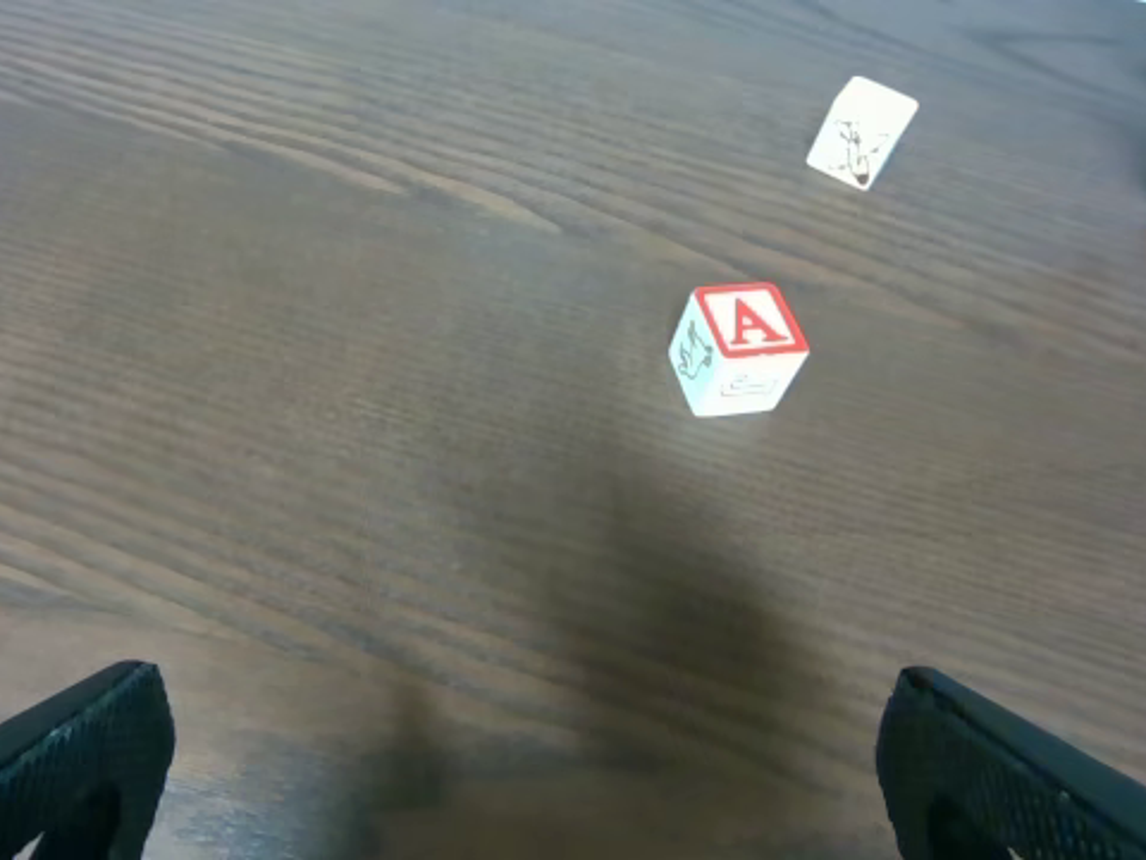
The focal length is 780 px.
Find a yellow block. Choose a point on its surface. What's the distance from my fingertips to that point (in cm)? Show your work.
Where the fingertips would meet: pixel (510, 706), depth ~ 9.5 cm
Yellow block: pixel (865, 132), depth ~ 32.2 cm
Forward = object depth - fingertip depth = 32.2 - 9.5 = 22.7 cm
Right of the fingertips ~ 14.6 cm
Down from the fingertips ~ -15.9 cm
Distance = sqrt(forward**2 + right**2 + down**2) = sqrt(22.7**2 + 14.6**2 + (-15.9)**2) = 31.3 cm
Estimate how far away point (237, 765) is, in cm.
18.0
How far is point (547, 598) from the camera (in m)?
0.212
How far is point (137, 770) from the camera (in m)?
0.088
